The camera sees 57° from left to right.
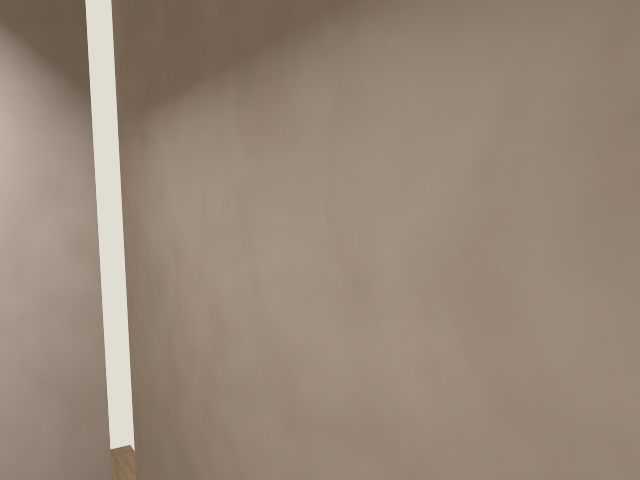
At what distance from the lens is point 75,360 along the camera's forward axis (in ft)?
8.306

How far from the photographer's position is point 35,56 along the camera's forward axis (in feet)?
7.784

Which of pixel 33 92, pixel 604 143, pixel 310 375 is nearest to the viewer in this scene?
pixel 604 143

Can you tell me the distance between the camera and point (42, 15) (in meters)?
2.375

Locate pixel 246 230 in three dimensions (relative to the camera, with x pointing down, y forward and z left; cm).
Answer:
(-2.4, 147.9, 18.6)

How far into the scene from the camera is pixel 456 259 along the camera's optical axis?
2.746 ft

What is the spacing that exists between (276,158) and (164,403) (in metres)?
1.367

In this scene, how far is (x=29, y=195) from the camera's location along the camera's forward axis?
2.396m

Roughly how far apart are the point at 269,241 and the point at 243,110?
1.121ft

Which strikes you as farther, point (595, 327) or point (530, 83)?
point (530, 83)

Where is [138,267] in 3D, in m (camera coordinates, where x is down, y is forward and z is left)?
(0.118, 2.500, 0.778)

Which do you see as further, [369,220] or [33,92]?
[33,92]

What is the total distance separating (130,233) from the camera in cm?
258.8

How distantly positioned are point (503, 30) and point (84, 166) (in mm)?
2152

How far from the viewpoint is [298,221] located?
1238 mm

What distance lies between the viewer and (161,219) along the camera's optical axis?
2144 millimetres

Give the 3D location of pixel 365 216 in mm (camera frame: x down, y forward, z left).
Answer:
(-41, 1025, -80)

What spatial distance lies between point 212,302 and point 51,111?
1271 mm

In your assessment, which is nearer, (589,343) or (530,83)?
(589,343)

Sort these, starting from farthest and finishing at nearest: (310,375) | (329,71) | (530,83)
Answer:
(310,375), (329,71), (530,83)

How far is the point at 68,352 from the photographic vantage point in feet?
8.251

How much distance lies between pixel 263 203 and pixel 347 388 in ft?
1.619

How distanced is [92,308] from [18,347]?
322mm
